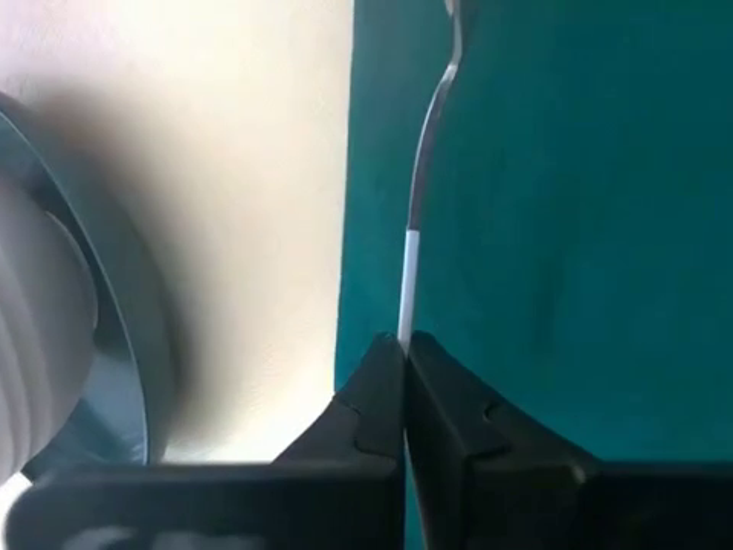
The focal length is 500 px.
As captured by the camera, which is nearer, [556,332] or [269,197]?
[556,332]

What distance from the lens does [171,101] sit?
0.163m

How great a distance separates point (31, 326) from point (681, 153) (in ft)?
0.613

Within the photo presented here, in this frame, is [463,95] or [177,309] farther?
[177,309]

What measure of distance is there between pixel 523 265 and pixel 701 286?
0.103ft

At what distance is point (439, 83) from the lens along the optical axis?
0.105 metres

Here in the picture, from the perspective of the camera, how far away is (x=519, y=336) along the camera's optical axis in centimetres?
10.8

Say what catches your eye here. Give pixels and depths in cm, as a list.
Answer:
- napkin [605, 229]: 9.1 cm

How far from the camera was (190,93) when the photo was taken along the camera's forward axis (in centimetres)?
15.7

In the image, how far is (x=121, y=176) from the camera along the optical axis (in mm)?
190

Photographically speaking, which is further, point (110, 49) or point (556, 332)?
point (110, 49)

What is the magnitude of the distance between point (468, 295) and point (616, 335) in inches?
1.23

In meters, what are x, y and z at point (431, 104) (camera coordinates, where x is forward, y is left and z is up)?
(0.107, -0.014, 0.037)

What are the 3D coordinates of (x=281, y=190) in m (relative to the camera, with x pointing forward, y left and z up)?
(0.147, 0.025, 0.025)

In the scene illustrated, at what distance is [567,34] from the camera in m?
0.087

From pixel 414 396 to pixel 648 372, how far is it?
4.6cm

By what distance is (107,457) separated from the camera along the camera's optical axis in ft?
0.742

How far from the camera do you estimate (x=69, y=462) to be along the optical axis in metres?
0.242
